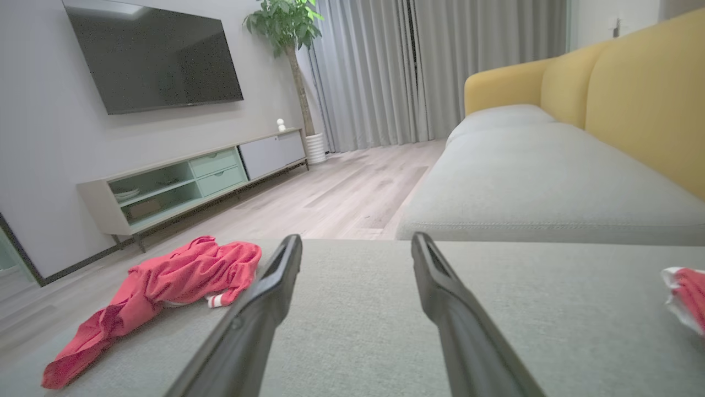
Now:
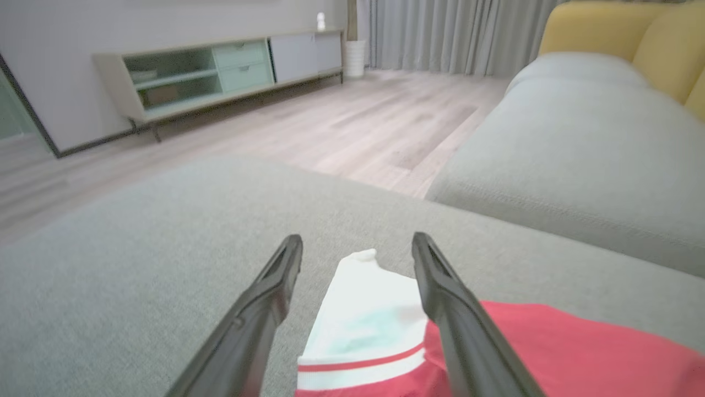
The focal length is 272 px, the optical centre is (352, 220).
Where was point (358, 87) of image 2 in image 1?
[323, 171]
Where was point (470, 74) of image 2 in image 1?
[416, 141]
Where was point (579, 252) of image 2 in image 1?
[502, 246]
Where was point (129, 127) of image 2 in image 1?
[113, 244]
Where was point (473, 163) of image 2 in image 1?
[422, 206]
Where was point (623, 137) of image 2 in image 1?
[531, 162]
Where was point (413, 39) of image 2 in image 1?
[362, 124]
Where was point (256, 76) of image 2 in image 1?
[231, 178]
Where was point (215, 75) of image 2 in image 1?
[193, 183]
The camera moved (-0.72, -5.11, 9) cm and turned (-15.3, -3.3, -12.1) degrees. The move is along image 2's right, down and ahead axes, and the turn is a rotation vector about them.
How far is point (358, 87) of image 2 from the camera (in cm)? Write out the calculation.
Match in image 1: (323, 171)
Lens distortion: small
With the camera's turn undone = (323, 171) rotated by (15.3, 3.3, 12.1) degrees = (357, 87)
Shift in x = 357 - 358 = -1 px, too small to triangulate
Depth ~ 263.6 cm
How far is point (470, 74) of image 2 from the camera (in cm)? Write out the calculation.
Match in image 1: (416, 141)
Lens distortion: small
With the camera's turn undone = (416, 141) rotated by (15.3, 3.3, 12.1) degrees = (467, 72)
Shift in x = 467 - 470 = -3 px, too small to triangulate
Depth ~ 301.0 cm
